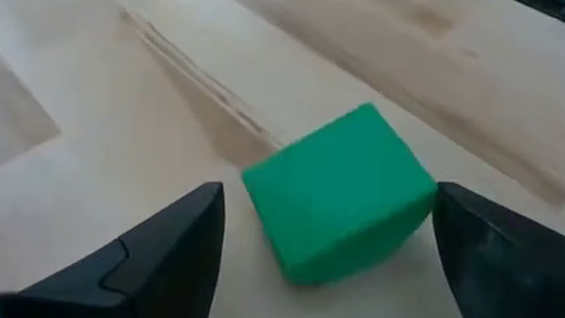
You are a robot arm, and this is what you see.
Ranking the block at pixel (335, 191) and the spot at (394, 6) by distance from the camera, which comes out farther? Farther: the spot at (394, 6)
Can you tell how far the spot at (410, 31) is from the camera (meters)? Around 0.179 m.
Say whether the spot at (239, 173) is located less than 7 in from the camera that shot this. Yes
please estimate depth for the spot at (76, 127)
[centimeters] The spot at (76, 127) sits about 14.3 cm away.
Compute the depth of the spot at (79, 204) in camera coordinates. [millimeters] Around 125 mm.
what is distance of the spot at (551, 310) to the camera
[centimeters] It's about 6.8 cm away.
